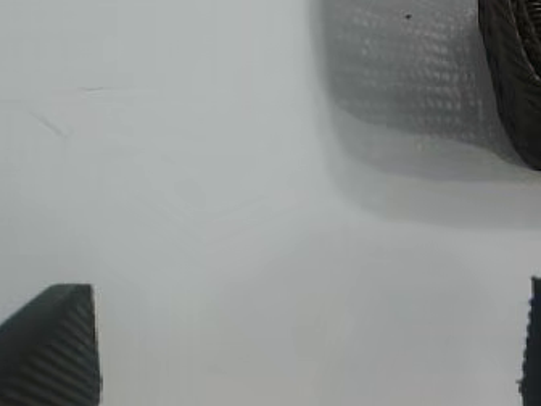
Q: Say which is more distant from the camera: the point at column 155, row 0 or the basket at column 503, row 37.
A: the point at column 155, row 0
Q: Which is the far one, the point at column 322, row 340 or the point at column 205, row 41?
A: the point at column 205, row 41
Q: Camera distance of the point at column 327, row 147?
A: roughly 438 mm
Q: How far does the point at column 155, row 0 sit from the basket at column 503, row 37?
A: roughly 217 mm
